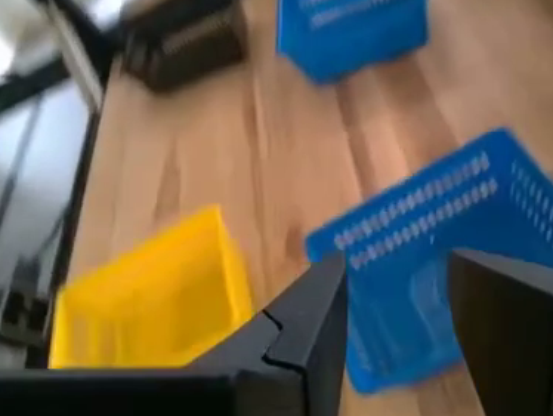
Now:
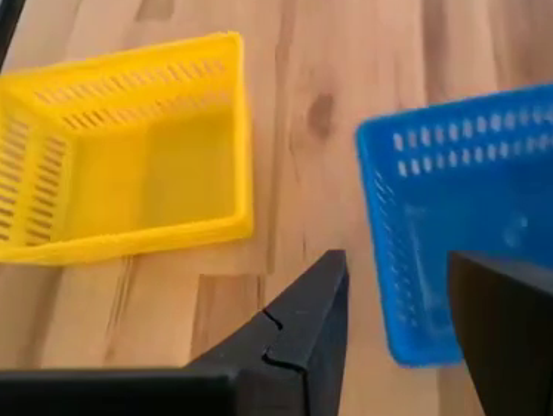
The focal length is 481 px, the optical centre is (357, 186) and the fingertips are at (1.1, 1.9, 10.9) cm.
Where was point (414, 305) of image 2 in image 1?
[375, 360]
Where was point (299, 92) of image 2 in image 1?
[276, 234]
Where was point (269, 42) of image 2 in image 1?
[248, 205]
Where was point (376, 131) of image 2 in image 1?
[327, 232]
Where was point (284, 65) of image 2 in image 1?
[261, 218]
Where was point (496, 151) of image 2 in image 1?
[417, 227]
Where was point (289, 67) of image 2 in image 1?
[265, 218]
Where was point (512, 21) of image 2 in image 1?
[413, 133]
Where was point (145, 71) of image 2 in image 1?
[162, 251]
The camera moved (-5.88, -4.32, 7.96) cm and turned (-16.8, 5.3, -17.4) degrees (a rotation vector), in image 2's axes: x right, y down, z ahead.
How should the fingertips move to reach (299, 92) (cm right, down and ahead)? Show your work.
Match in image 1: (276, 234)
Lens distortion: small
With the camera's turn undone = (276, 234) rotated by (16.8, -5.3, 17.4) degrees = (238, 58)
Parallax in x = 238 - 299 = -61 px
Pixels from centre = 238 - 357 = -119 px
Depth = (focal length * move right - pixels from centre * move ahead) / parallax = (481 * (-5.88) - (-119) * 7.96) / (-61) = (-2828.28 - (-947.24)) / (-61) = -1881.04 / (-61) = 30.8 cm
Right of the camera = (x - centre x) * depth / focal length = (299 - 357) * 30.8 / 481 = -3.7 cm
Down from the camera = (y - centre y) * depth / focal length = (92 - 186) * 30.8 / 481 = -6.0 cm
From the fingertips = (right, down, depth) - fingertips = (-3.7, -6.0, 30.8) - (1.1, 1.9, 10.9) = (-4.8, -7.9, 19.9) cm
Is that point where the fingertips would close? no
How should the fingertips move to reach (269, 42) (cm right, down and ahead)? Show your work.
Match in image 1: (248, 205)
Lens distortion: small
With the camera's turn undone = (248, 205) rotated by (16.8, -5.3, 17.4) degrees = (216, 18)
Parallax in x = 216 - 269 = -53 px
Pixels from centre = 216 - 357 = -141 px
Depth = (focal length * move right - pixels from centre * move ahead) / parallax = (481 * (-5.88) - (-141) * 7.96) / (-53) = (-2828.28 - (-1122.36)) / (-53) = -1705.92 / (-53) = 32.2 cm
Right of the camera = (x - centre x) * depth / focal length = (269 - 357) * 32.2 / 481 = -5.9 cm
Down from the camera = (y - centre y) * depth / focal length = (42 - 186) * 32.2 / 481 = -9.6 cm
From the fingertips = (right, down, depth) - fingertips = (-5.9, -9.6, 32.2) - (1.1, 1.9, 10.9) = (-7.0, -11.5, 21.3) cm
Is that point where the fingertips would close? no
